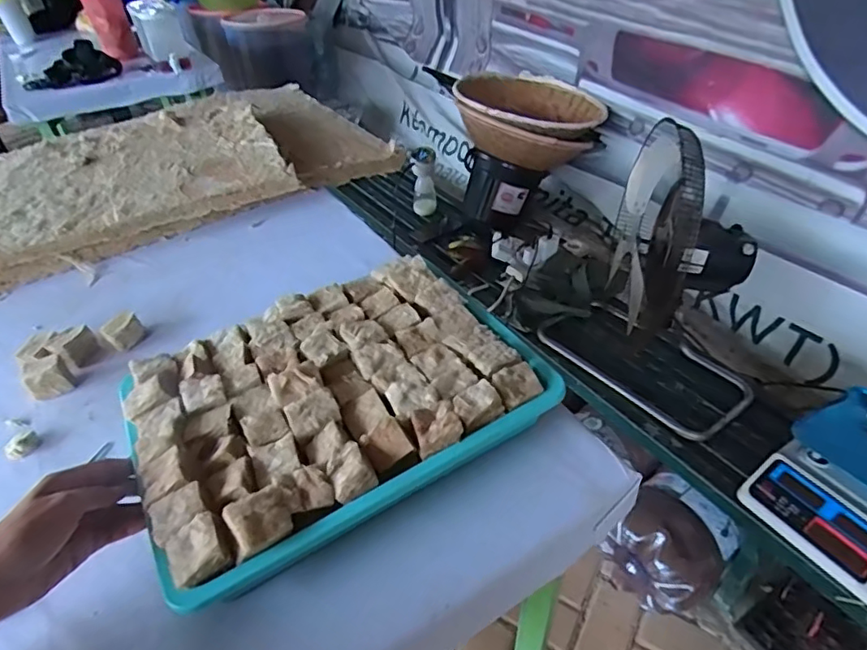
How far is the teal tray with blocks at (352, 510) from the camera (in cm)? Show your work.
Opposite edges: (183, 613), (524, 341)
Real size ≈ 40.2 cm
Size in pixels = √((524 - 183)² + (613 - 341)²) = 436 px
Focal length ≈ 550 px
Distance = focal length × real size / size in pixels = 550 × 40.2 / 436 = 50.7 cm
